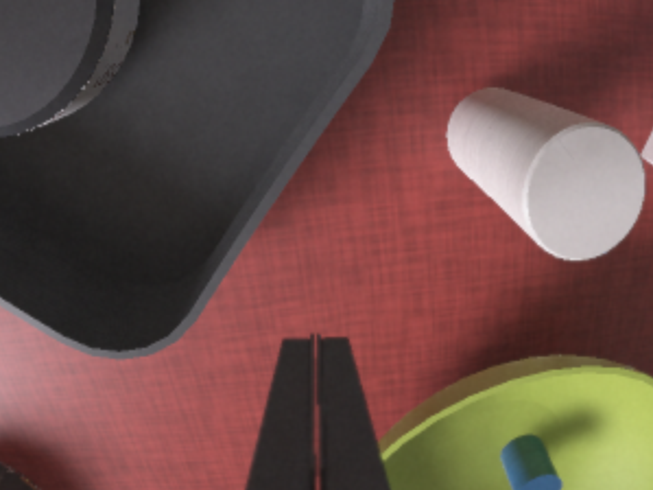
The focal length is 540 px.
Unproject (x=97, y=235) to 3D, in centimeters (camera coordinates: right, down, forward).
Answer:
(-9.1, -0.5, 20.1)

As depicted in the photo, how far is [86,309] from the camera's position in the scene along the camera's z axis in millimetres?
179

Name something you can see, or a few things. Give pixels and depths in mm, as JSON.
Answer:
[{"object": "bin", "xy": [149, 143], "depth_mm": 188}, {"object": "cylinder", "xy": [549, 169], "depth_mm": 120}, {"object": "can", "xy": [18, 9], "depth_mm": 135}]

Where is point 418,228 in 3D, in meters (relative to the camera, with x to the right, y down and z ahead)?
(0.036, -0.007, 0.208)

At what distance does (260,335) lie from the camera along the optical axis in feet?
0.735

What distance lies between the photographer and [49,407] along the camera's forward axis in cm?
23.7

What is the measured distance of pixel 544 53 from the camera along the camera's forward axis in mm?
183

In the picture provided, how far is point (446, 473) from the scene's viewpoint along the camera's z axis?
10.02 inches

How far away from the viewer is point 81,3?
0.137 meters

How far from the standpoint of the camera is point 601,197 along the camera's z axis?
0.123 m

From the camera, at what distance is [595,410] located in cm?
23.6
